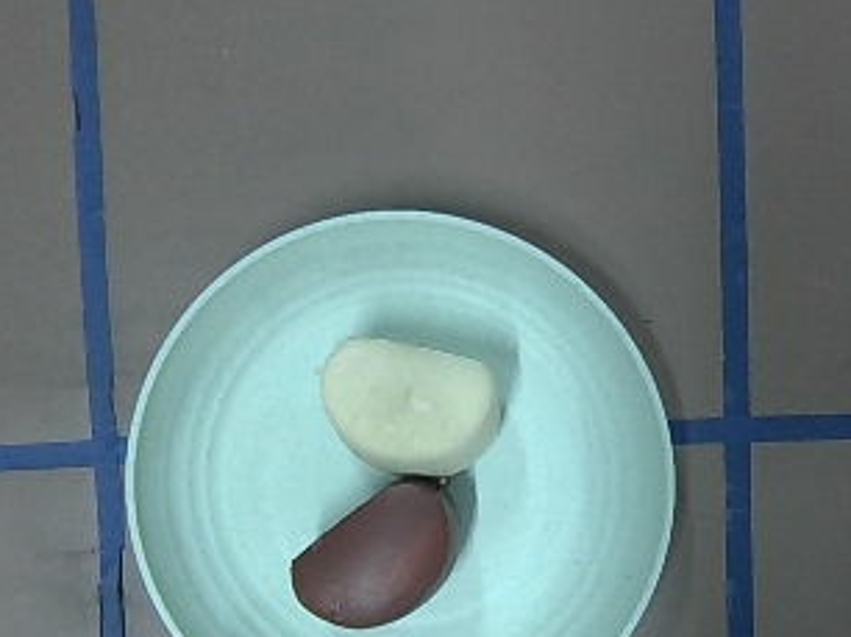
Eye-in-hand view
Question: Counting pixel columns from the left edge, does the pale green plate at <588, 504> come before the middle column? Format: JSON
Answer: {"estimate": "no"}

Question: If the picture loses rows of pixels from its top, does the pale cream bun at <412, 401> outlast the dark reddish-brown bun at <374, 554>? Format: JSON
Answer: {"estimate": "no"}

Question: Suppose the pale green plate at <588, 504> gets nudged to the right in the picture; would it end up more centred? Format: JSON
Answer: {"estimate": "no"}

